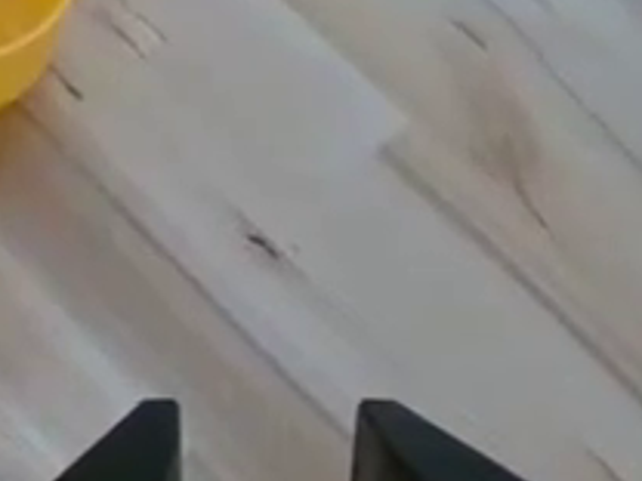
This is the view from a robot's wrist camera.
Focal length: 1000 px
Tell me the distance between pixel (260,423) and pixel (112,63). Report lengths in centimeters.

12.2 centimeters.

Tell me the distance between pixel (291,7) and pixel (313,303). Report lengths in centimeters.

10.9 centimeters.

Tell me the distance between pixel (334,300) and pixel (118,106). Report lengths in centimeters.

8.8 centimeters.

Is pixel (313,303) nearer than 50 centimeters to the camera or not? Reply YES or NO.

YES.

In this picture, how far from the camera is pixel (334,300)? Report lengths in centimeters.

29.6 centimeters.

